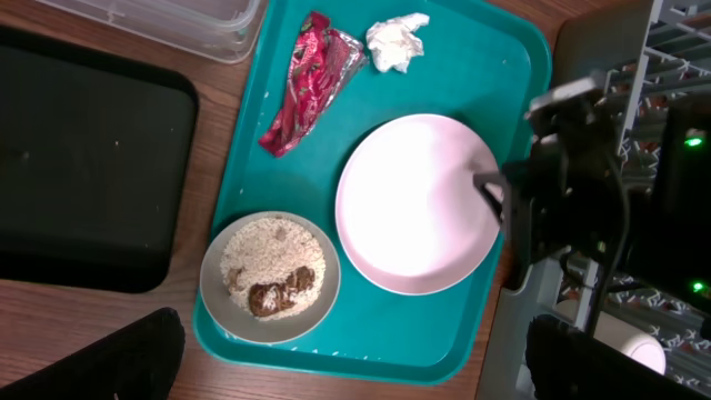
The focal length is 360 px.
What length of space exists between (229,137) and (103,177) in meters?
0.113

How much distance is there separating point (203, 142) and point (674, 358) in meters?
0.641

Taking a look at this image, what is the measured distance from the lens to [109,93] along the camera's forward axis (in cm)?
30.7

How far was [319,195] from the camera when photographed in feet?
1.189

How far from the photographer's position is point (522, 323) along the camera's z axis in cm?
39.2

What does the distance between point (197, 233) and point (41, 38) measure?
0.650ft

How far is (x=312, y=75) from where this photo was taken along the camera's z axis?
33.0 centimetres

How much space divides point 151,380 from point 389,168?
308mm

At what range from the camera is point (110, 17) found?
297 mm

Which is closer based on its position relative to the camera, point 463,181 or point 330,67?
point 330,67

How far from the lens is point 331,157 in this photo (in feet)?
1.185

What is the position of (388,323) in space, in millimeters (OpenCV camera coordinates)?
(35, 136, 398)

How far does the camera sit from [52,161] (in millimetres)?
304

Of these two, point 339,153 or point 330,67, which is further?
point 339,153

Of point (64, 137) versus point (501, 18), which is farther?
point (501, 18)

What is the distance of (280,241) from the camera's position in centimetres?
34.2

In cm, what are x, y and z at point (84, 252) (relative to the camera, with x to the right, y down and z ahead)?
(-24.2, 4.6, 31.8)

